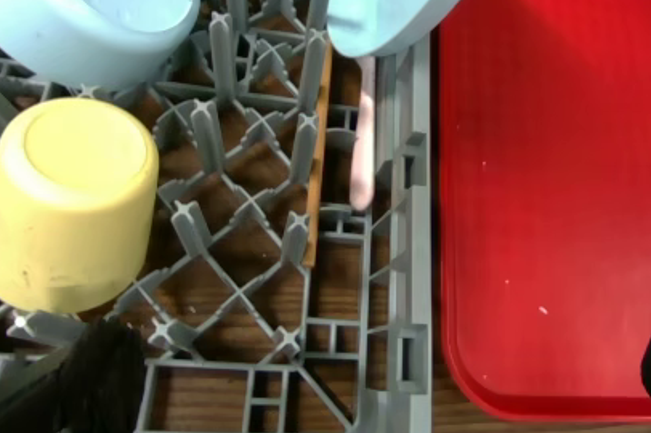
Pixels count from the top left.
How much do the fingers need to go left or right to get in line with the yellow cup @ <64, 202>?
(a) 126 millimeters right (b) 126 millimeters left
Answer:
b
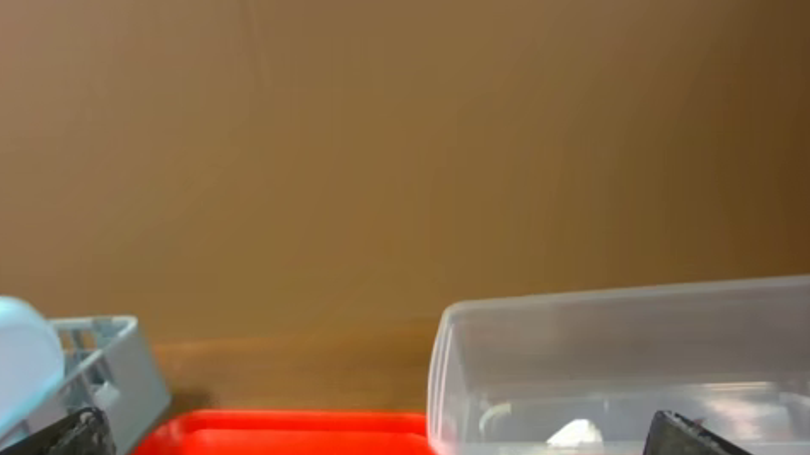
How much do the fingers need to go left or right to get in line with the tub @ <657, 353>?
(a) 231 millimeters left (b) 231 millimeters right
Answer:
b
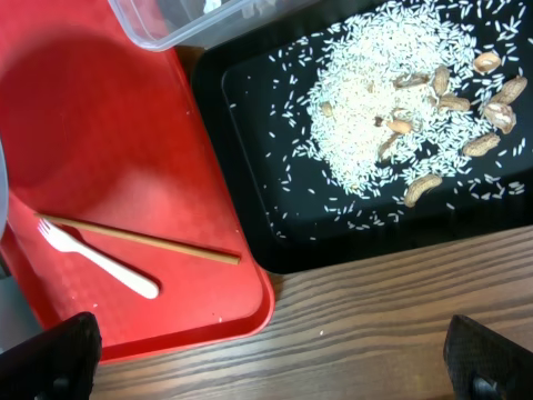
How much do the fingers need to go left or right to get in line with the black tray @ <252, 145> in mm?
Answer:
18 millimeters left
